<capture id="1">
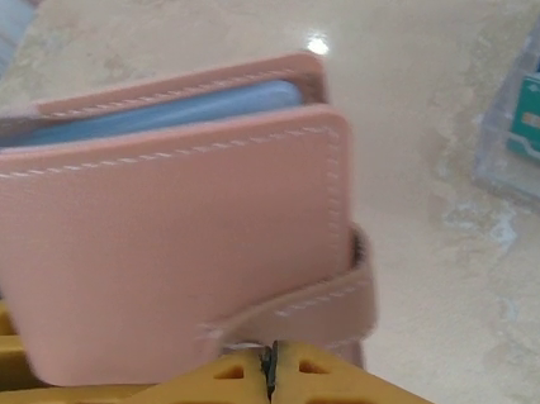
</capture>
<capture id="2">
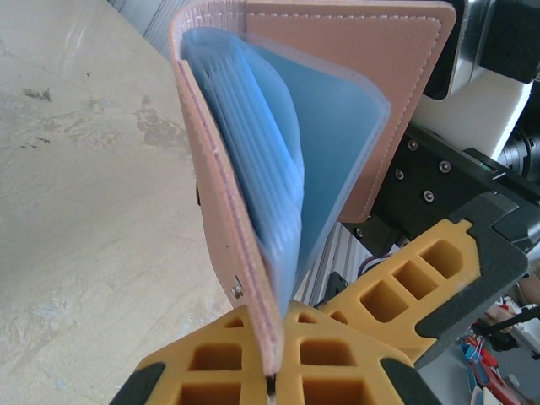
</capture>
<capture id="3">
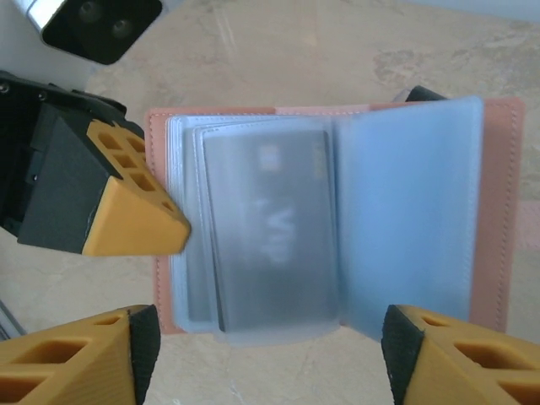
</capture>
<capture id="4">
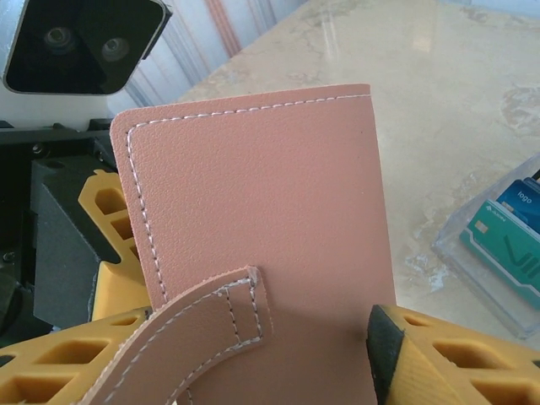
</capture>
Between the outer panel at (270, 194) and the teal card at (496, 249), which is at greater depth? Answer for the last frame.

The teal card.

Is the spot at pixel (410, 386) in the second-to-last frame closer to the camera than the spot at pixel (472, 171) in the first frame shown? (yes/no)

Yes.

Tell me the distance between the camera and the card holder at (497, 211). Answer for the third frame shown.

~0.134 m.

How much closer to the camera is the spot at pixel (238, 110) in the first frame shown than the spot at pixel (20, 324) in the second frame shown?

0.156 m.

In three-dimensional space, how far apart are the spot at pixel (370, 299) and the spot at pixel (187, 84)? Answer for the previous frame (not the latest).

~0.496 m.

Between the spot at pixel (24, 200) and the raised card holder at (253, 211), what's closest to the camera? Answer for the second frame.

The raised card holder at (253, 211).

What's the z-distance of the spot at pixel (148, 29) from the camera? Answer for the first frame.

~0.473 m.

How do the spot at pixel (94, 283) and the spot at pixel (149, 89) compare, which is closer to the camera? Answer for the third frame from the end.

The spot at pixel (94, 283).

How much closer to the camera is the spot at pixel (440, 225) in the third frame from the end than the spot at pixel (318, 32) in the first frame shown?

0.279 m.

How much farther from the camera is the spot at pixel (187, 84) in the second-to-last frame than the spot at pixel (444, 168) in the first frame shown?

0.230 m.

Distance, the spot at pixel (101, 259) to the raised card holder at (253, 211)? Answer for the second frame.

~0.308 m.

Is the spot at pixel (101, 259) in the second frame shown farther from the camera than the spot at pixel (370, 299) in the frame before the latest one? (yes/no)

Yes.

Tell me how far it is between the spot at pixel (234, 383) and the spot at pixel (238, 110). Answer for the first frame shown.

~0.047 m.

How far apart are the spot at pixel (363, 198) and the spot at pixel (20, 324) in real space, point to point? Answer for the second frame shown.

~0.269 m.

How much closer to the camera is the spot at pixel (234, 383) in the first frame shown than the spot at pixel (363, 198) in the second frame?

0.088 m.

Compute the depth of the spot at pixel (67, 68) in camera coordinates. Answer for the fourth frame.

~0.110 m.

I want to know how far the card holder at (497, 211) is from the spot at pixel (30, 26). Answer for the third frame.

~0.206 m.

